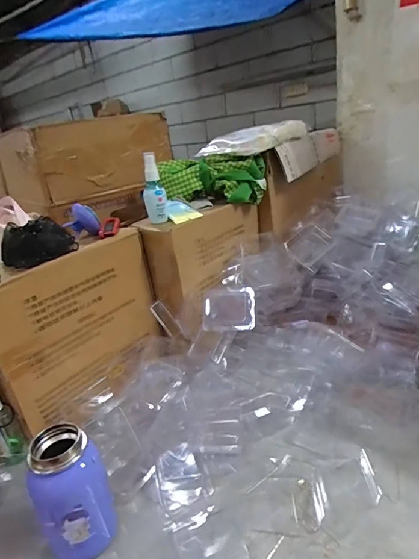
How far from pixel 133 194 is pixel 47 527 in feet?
2.217

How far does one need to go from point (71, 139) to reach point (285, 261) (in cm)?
51.4

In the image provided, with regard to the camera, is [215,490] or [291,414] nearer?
[215,490]

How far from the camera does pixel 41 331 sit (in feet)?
1.778

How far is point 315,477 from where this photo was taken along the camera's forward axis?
47.5cm

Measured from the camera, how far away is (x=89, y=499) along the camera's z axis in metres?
0.385

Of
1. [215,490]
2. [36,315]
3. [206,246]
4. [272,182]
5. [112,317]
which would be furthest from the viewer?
[272,182]

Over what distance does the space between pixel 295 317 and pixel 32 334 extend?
0.485 m

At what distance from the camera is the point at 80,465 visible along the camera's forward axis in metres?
0.376

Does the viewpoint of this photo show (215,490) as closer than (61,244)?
Yes

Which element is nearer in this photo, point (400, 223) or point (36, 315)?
point (36, 315)

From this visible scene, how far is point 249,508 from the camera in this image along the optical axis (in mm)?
448

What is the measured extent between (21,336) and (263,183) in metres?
0.522

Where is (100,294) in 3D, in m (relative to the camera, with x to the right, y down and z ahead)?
(-0.179, 0.025, 0.613)

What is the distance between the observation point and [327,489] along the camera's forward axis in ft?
1.489

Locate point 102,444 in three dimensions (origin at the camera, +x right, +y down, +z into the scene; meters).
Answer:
(-0.157, 0.240, 0.547)

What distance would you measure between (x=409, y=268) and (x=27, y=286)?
67.0 cm

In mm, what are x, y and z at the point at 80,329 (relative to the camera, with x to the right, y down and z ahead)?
(-204, 80, 593)

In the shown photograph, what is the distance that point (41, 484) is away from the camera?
376 millimetres

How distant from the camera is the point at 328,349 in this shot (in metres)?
0.682

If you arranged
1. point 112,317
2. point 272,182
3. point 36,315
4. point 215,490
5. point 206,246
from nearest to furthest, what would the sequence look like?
point 215,490, point 36,315, point 112,317, point 206,246, point 272,182

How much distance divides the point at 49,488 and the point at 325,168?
880 mm

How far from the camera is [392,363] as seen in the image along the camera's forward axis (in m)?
0.617
